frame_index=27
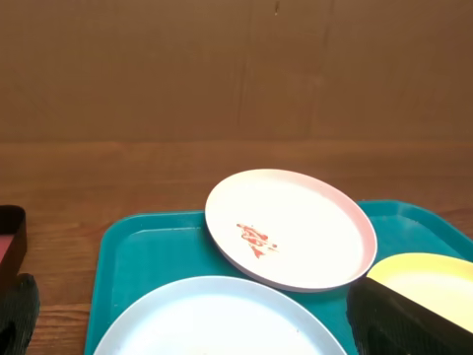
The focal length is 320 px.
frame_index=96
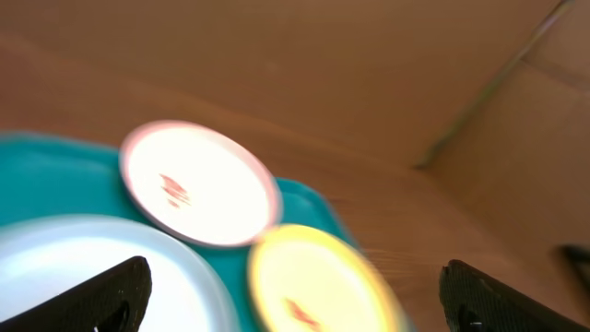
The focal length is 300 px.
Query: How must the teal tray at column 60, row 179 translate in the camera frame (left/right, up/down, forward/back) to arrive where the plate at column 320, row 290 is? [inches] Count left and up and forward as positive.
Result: (-9.9, -5.1, +2.3)
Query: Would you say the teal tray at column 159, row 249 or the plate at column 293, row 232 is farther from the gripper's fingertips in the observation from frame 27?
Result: plate
